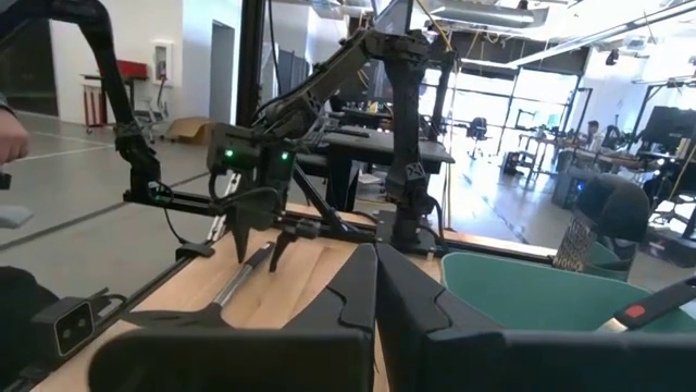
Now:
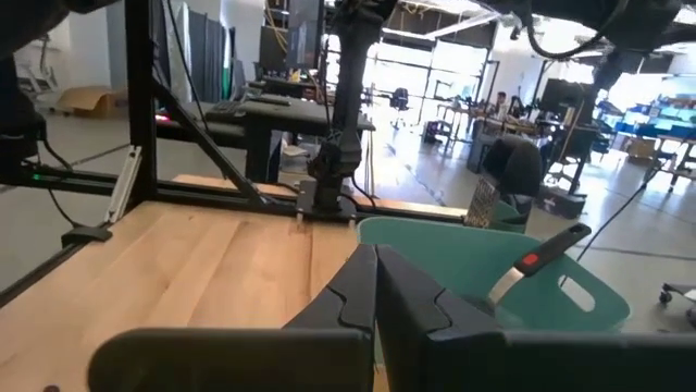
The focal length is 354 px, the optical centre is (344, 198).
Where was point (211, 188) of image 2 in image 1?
[297, 214]
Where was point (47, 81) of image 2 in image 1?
[161, 113]
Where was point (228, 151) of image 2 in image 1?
[313, 180]
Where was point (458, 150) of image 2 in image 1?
[542, 183]
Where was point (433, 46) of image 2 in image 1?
[515, 74]
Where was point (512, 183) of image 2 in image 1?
[612, 226]
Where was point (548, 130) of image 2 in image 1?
[655, 163]
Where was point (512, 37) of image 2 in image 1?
[609, 62]
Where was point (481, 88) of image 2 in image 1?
[570, 117]
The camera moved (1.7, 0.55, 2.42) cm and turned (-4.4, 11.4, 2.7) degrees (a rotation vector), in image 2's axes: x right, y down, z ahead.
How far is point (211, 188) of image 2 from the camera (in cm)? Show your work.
Same point in image 1: (297, 214)
Lens distortion: small
With the camera's turn undone = (297, 214) rotated by (4.4, -11.4, -2.7) degrees = (223, 191)
Disparity in x = 223 - 211 = 12 px
Pixels from centre = 223 - 344 = -121 px
Depth = (focal length * move right - pixels from centre * move ahead) / disparity = (354 * 1.7 - (-121) * 2.42) / 12 = (601.8 - (-292.82)) / 12 = 894.62 / 12 = 74.6 cm
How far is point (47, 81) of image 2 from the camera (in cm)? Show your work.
Same point in image 1: (161, 113)
Lens distortion: small
With the camera's turn undone = (161, 113) rotated by (4.4, -11.4, -2.7) degrees = (49, 81)
Disparity in x = 49 - 47 = 2 px, too small to triangulate
Depth by eye: about 393.8 cm
